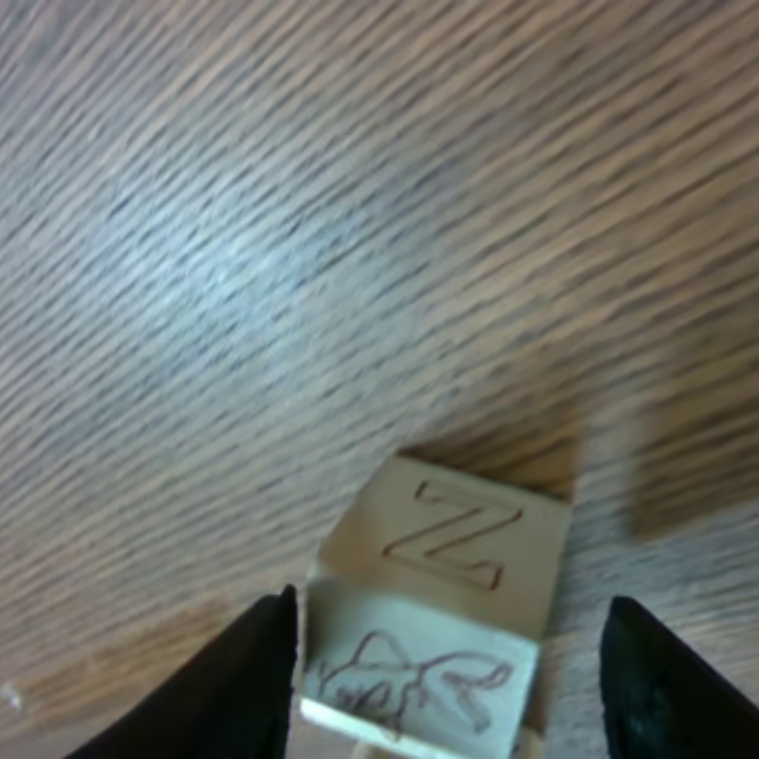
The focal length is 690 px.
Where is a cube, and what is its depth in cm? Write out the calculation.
Position in the image: (435, 572)
Edge pixels: (307, 582), (539, 640)
Apparent size = √((539 - 307)² + (640 - 582)²) = 239 px
Real size ≈ 3.1 cm
Depth = focal length × real size / apparent size = 690 × 3.1 / 239 = 8.9 cm
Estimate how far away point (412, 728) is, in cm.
8.9
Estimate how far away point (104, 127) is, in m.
0.104
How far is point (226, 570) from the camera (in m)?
0.134
